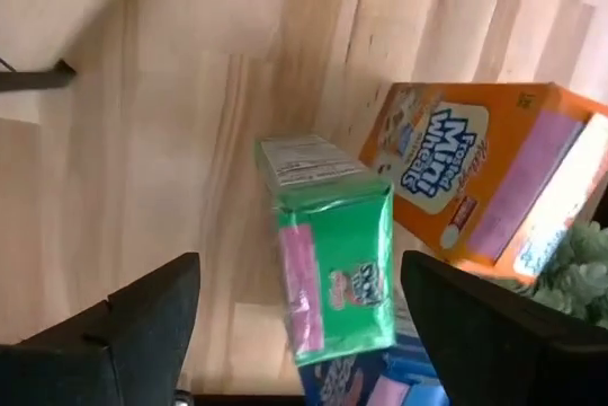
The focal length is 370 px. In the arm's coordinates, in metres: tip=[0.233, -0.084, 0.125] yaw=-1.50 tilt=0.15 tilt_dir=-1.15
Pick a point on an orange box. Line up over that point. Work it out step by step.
Orange box: pixel (499, 169)
Where the gripper would land: (297, 248)
Error right in the picture: about 0.080 m
Error up in the picture: about 0.021 m
Picture right, in the arm's axes = (cos(yaw), sin(yaw)) = (cos(-1.50), sin(-1.50)) = (0.071, -0.997)
Picture up, in the arm's axes = (-sin(yaw), cos(yaw)) = (0.997, 0.071)
Move = error right * picture right + error up * picture up = 0.080 * (0.071, -0.997) + 0.021 * (0.997, 0.071) = (0.027, -0.078) m
Goal = tip + move = (0.233, -0.084) + (0.027, -0.078) = (0.260, -0.162) m
Distance to move = sqrt(0.027^2 + (-0.078)^2) = 0.083 m
Lined up already (within 0.02 m)? 0.083 >= 0.02, so no
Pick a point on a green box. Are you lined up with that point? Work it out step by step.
Green box: pixel (337, 259)
Where the gripper would land: (297, 248)
Error right in the picture: about 0.014 m
Error up in the picture: about -0.005 m
Picture right, in the arm's axes = (cos(yaw), sin(yaw)) = (cos(-1.50), sin(-1.50)) = (0.071, -0.997)
Picture up, in the arm's axes = (-sin(yaw), cos(yaw)) = (0.997, 0.071)
Move = error right * picture right + error up * picture up = 0.014 * (0.071, -0.997) + (-0.005) * (0.997, 0.071) = (-0.004, -0.014) m
Goal = tip + move = (0.233, -0.084) + (-0.004, -0.014) = (0.229, -0.098) m
Distance to move = sqrt((-0.004)^2 + (-0.014)^2) = 0.015 m
Lined up (within 0.02 m)? 0.015 < 0.02, so yes
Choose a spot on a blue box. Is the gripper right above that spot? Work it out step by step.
Blue box: pixel (376, 388)
Where the gripper would land: (297, 248)
Error right in the picture: about 0.038 m
Error up in the picture: about -0.073 m
Picture right, in the arm's axes = (cos(yaw), sin(yaw)) = (cos(-1.50), sin(-1.50)) = (0.071, -0.997)
Picture up, in the arm's axes = (-sin(yaw), cos(yaw)) = (0.997, 0.071)
Move = error right * picture right + error up * picture up = 0.038 * (0.071, -0.997) + (-0.073) * (0.997, 0.071) = (-0.070, -0.043) m
Goal = tip + move = (0.233, -0.084) + (-0.070, -0.043) = (0.163, -0.127) m
Distance to move = sqrt((-0.070)^2 + (-0.043)^2) = 0.082 m
Lined up (within 0.02 m)? 0.082 >= 0.02, so no
